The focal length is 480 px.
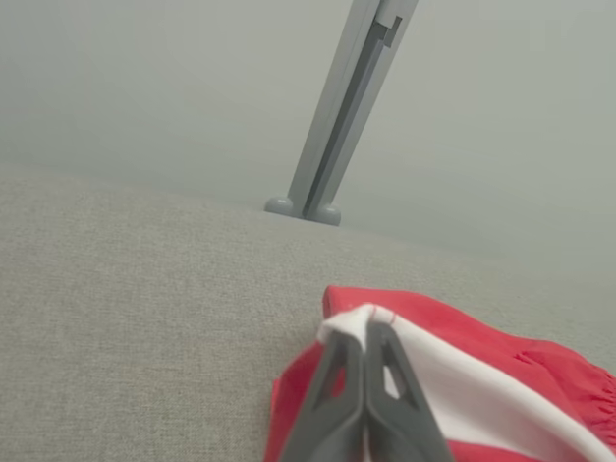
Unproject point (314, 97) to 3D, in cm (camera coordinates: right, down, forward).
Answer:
(1.1, -16.0, 62.1)

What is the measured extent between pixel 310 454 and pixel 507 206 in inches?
30.21

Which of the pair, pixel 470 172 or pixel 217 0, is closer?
pixel 217 0

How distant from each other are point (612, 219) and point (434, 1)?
0.51 metres

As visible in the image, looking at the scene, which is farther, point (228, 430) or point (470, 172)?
point (470, 172)

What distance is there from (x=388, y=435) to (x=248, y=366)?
0.547 ft

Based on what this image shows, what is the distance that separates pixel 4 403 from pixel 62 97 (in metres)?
0.46

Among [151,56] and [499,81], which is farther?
[499,81]

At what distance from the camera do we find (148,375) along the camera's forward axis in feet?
0.69

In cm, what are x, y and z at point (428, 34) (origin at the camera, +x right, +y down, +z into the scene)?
(14.9, -23.7, 60.6)

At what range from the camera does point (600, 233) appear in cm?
82.3

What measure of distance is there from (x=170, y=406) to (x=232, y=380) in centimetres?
3.0

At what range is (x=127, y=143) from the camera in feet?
2.00

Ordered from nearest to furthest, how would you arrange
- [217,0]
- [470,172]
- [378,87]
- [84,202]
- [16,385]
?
[16,385], [84,202], [217,0], [378,87], [470,172]

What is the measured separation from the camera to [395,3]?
585 mm

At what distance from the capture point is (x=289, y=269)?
1.038 feet

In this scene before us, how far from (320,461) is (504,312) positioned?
0.34 meters

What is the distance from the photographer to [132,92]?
22.85 inches

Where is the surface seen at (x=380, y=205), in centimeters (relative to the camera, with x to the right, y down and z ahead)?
(11.0, -3.6, 72.4)

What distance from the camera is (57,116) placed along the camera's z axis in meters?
0.58

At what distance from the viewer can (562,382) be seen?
0.807ft

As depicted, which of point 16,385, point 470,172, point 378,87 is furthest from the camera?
point 470,172

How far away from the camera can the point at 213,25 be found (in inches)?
21.96
